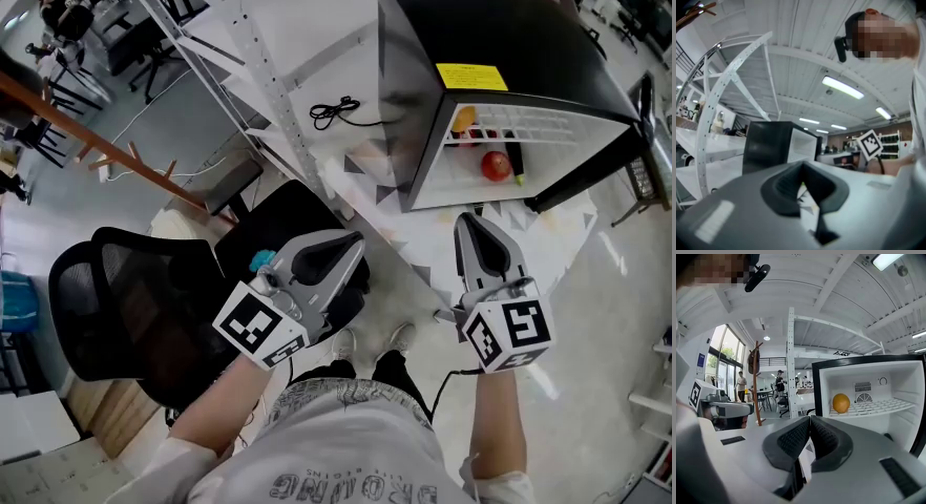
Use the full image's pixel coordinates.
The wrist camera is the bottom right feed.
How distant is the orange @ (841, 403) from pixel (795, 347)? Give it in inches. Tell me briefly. Straight line: 47.9 inches.
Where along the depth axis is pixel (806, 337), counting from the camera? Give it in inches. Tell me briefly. Somewhere near 38.4 inches.
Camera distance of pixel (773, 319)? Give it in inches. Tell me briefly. 136.0 inches from the camera.
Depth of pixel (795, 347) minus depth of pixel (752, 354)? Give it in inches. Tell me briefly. Pixel (795, 347) is 19.7 inches farther back.
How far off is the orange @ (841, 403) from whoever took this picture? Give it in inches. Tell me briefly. That's 8.7 inches.
